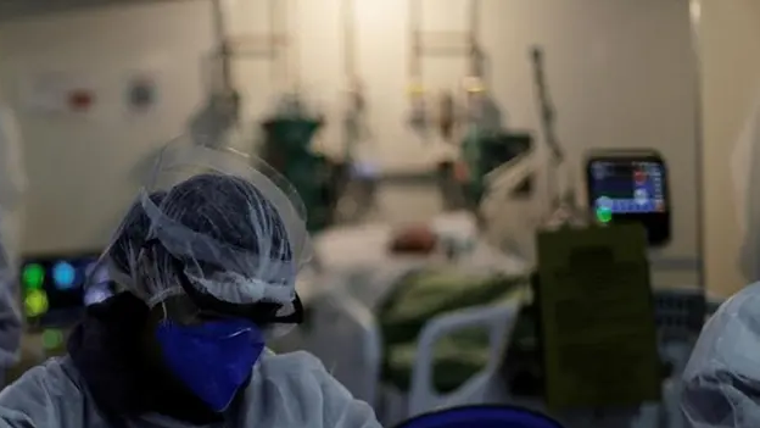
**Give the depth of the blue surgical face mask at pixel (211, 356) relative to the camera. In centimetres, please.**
187.7 centimetres

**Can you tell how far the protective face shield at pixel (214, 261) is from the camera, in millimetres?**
1864 millimetres

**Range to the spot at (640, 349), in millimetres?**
3231 millimetres

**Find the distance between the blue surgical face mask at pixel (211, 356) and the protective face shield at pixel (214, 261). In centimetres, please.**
10.5 centimetres

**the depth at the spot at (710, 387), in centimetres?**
229.1 centimetres

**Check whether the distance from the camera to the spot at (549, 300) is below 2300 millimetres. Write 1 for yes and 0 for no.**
0

